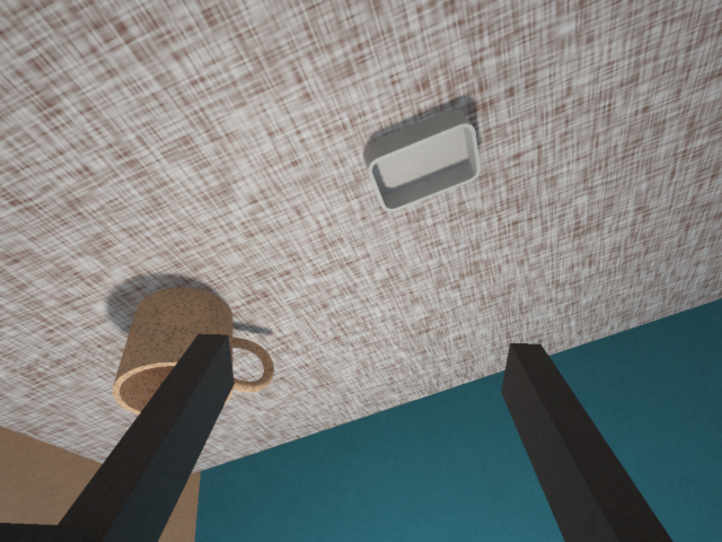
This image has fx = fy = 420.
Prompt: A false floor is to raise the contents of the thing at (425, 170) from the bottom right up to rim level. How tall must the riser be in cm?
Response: 2

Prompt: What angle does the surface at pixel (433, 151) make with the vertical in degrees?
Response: 90

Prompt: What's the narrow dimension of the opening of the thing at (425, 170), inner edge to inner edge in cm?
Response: 5

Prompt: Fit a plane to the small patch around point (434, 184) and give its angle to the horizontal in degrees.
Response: 90

